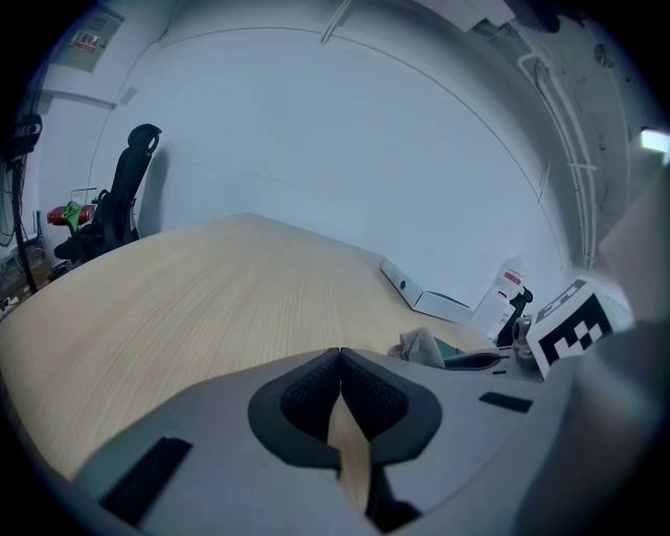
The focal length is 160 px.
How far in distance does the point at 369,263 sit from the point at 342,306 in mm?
419

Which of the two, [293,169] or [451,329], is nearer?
[451,329]

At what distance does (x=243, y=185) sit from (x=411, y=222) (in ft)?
3.537

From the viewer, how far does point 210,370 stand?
112mm

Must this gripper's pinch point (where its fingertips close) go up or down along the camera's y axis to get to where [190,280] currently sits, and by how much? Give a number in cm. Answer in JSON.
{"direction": "up", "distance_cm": 3.5}

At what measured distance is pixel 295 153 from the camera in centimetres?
76.8

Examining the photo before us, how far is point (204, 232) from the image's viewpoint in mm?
366

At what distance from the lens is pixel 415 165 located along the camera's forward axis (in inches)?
32.95

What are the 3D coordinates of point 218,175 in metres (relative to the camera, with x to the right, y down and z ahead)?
(-0.729, -0.574, 0.755)

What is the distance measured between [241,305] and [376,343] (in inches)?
8.43

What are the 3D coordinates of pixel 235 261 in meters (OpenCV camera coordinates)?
(-0.219, -0.016, 0.306)

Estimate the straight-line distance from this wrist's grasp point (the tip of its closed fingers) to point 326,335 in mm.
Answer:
119

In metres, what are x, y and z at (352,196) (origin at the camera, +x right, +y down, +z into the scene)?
(0.088, -0.426, 0.882)

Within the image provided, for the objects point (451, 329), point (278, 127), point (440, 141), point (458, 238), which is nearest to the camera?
point (451, 329)

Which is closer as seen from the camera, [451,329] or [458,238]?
[451,329]

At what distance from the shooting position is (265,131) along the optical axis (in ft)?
2.294

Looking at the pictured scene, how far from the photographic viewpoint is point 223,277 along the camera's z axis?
0.799 feet

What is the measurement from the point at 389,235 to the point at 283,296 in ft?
2.902

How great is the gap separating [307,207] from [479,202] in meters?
1.311

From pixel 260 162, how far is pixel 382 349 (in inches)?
41.34

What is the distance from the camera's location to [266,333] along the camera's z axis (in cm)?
18.3

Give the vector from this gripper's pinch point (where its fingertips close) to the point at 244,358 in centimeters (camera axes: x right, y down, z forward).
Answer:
(-10.6, 4.2, 3.0)

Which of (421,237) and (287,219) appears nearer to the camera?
(287,219)

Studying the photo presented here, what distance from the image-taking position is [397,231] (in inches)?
38.68

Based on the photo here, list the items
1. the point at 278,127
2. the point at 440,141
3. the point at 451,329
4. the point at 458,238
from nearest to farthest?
the point at 451,329 → the point at 278,127 → the point at 440,141 → the point at 458,238

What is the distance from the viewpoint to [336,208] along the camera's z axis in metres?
0.900

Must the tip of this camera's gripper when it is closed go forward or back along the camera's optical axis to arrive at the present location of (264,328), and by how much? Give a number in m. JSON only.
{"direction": "forward", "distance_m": 0.079}
